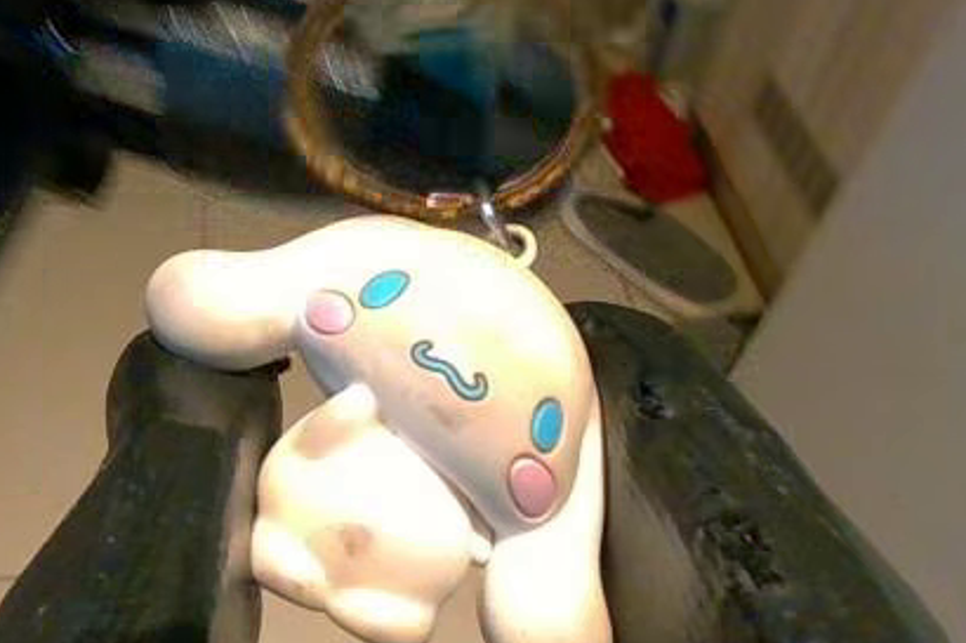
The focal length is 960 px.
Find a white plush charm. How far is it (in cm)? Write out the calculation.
Location: (451, 453)
Opposite edges: (260, 499), (600, 429)
Apparent size = sqrt((600 - 260)**2 + (499 - 429)**2) = 347 px
Physical size ~ 3.0 cm
Distance = focal length * physical size / apparent size = 960 * 3.0 / 347 = 8.3 cm
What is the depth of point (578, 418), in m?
0.082
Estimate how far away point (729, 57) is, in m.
1.127
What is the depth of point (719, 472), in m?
0.068
